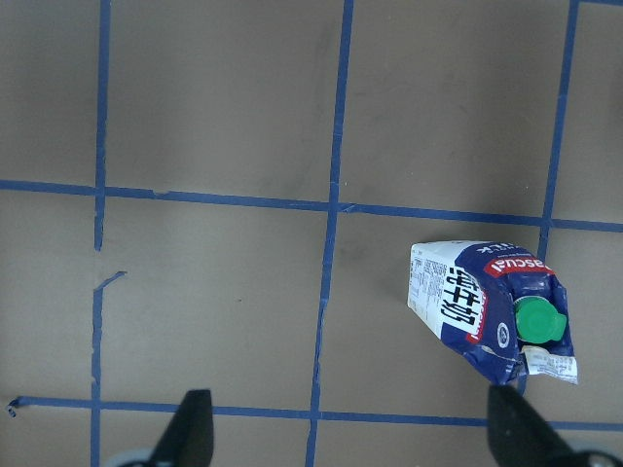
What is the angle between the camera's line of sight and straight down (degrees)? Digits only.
8

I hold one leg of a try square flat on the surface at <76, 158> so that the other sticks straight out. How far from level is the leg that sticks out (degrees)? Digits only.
90

